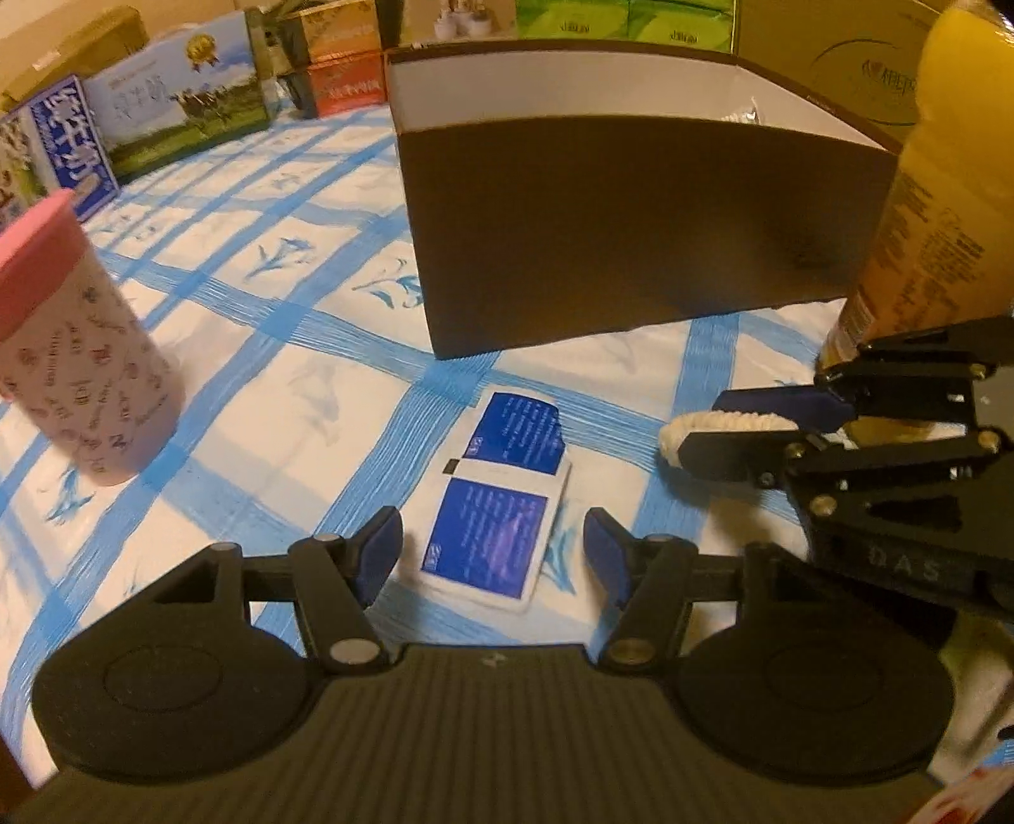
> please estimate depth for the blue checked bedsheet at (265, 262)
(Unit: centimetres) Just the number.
30.4
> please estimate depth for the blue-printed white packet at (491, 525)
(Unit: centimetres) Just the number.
17.2
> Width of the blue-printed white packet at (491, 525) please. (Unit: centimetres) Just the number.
4.6
